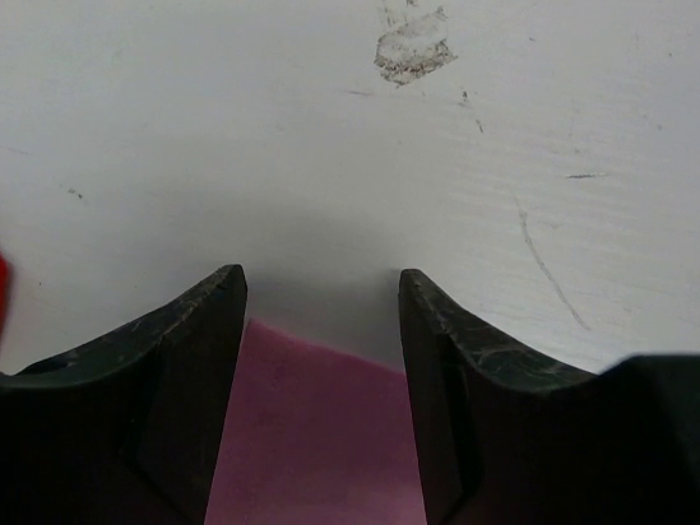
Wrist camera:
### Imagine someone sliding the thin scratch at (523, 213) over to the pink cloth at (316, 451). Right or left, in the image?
Left

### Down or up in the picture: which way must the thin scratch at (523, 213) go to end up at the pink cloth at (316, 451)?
Down

